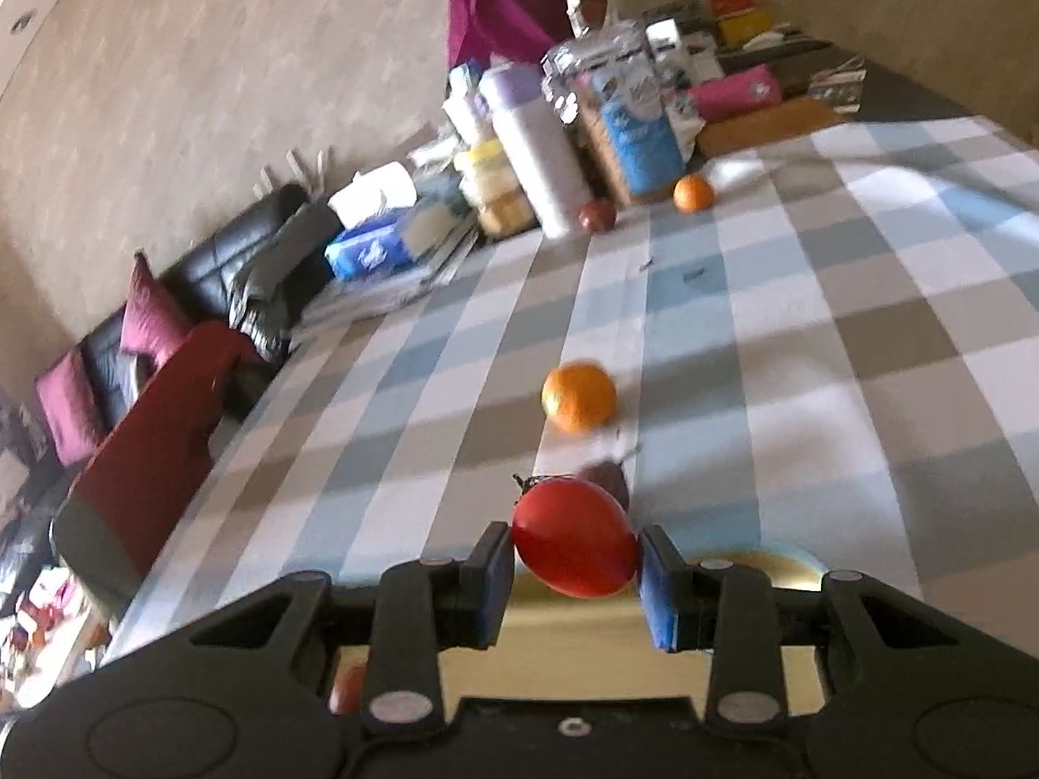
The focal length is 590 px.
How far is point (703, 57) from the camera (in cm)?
120.7
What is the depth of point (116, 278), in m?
2.186
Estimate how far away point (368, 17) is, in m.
1.471
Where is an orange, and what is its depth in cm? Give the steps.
Position in the image: (578, 393)
Edges: (544, 409), (614, 384)
Span in pixels = √((614 - 544)² + (409 - 384)²) = 74 px
True span ≈ 4.4 cm
Distance from the camera = focal length × true span / span in pixels = 590 × 4.4 / 74 = 35.1 cm
